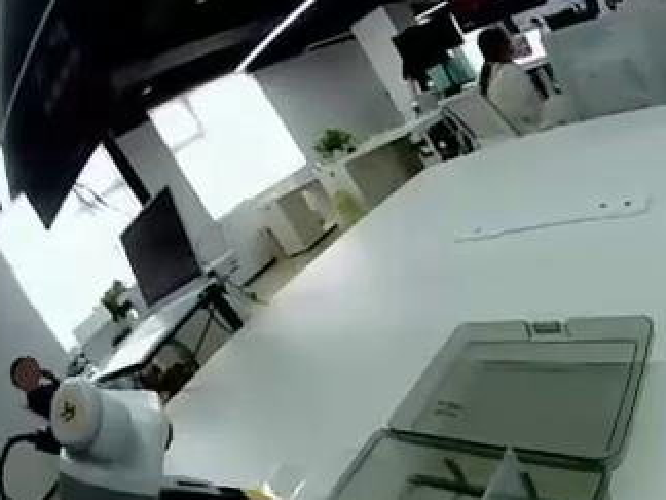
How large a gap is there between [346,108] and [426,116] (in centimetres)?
207.2

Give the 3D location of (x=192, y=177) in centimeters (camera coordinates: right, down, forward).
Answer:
(-159.7, -86.5, 472.1)

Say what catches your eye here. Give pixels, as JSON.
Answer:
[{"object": "clear divider panel", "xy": [506, 484]}]

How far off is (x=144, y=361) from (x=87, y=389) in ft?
2.039

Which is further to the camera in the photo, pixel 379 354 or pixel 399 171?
pixel 399 171

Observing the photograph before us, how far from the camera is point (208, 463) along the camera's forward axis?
18.39 inches

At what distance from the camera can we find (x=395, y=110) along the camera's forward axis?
634.9cm

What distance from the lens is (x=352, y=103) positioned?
19.635 ft

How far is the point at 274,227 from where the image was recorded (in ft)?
16.050

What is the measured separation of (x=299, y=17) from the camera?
16.095ft

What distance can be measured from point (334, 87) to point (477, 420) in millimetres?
6125

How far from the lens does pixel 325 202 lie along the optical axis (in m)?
4.737

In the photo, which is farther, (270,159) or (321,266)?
(270,159)

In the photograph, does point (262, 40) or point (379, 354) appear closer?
point (379, 354)

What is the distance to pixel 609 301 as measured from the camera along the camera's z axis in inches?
12.58

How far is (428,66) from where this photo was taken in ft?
12.667

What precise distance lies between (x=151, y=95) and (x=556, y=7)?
475.3 centimetres

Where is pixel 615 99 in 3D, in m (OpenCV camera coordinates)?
(0.704, -0.444, 0.925)
